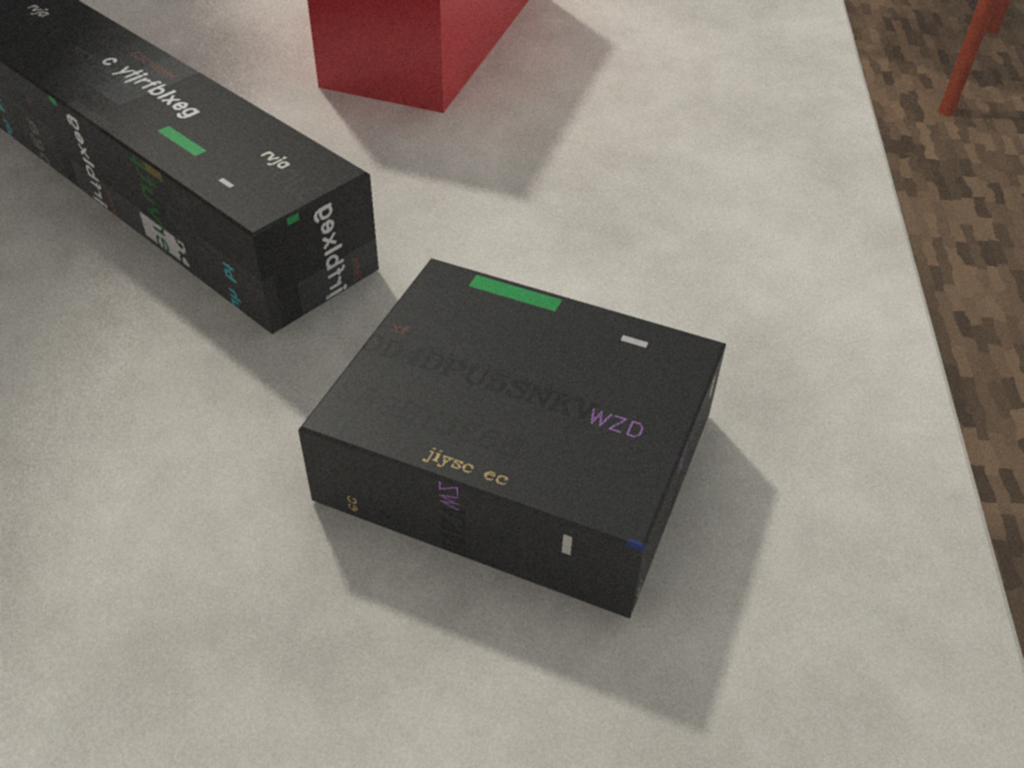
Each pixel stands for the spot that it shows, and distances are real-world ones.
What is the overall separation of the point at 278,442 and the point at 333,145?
0.14 m

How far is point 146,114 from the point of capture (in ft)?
1.01

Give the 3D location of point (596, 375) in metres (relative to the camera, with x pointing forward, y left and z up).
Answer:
(0.246, -0.021, 0.002)

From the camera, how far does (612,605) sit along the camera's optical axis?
229 millimetres

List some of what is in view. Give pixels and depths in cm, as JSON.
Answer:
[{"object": "box", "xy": [517, 431], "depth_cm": 23.3}]

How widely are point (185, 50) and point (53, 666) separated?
28.2cm

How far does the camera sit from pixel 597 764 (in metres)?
0.21

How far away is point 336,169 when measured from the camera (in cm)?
29.1

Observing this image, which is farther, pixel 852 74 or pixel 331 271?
pixel 852 74

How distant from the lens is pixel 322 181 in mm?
286

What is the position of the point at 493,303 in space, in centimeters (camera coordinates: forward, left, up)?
(26.4, 0.5, 2.1)

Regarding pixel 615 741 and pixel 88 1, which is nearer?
pixel 615 741

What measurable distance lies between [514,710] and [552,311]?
0.334 ft

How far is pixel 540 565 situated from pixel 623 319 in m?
0.07

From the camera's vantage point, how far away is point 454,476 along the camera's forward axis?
22.3 cm

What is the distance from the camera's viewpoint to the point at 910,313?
0.31m

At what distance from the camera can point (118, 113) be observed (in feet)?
1.01

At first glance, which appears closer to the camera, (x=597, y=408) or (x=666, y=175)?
(x=597, y=408)
